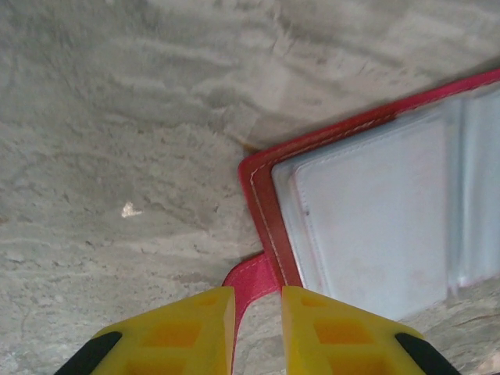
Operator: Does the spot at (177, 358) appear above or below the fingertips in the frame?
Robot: In the frame, the spot at (177, 358) is below the fingertips.
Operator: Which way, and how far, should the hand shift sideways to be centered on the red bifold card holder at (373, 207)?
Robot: For the red bifold card holder at (373, 207): 4.3 centimetres to the right.
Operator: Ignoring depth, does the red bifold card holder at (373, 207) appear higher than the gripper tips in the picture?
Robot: Yes.
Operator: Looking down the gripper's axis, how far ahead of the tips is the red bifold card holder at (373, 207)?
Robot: Roughly 3.1 centimetres.
